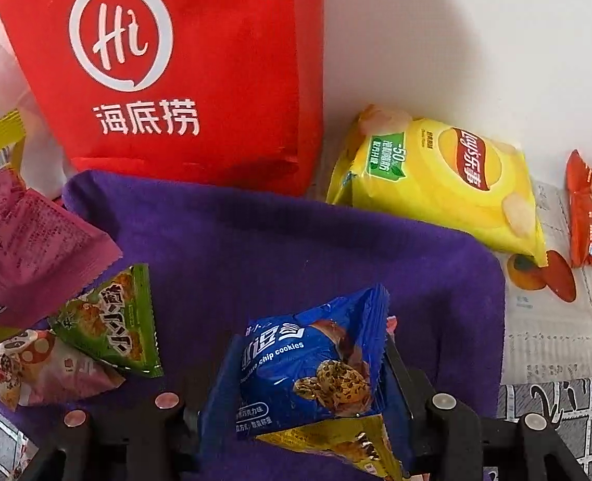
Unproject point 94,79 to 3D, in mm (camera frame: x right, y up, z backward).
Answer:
(-139, 113, -170)

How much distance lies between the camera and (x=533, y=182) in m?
0.279

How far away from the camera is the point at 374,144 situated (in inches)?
8.83

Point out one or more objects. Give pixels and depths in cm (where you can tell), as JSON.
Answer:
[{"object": "purple box", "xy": [300, 237], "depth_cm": 22.3}, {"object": "blue chocolate chip cookie packet", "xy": [310, 367], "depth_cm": 10.0}, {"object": "green triangular packet", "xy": [112, 326], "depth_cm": 16.3}, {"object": "yellow packet", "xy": [352, 445], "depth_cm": 10.4}, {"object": "red Haidilao bag", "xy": [175, 50], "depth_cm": 14.9}, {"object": "pink-white packet", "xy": [34, 367]}]

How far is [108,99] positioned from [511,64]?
1.036 ft

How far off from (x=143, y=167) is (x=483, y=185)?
10.46 inches

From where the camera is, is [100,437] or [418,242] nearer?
[100,437]

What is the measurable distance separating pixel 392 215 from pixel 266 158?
9.0 cm

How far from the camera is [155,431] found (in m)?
0.062

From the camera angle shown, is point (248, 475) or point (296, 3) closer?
point (296, 3)

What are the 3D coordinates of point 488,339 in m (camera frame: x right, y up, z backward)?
(0.115, -0.058, -0.160)

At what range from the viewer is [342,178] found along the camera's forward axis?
0.739ft

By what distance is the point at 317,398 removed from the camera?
0.094m

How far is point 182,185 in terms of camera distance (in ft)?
0.744

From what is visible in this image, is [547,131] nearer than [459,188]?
No

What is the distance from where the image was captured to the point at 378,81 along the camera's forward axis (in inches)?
9.83

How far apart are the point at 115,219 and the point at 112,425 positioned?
22.0cm

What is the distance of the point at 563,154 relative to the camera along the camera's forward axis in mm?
244
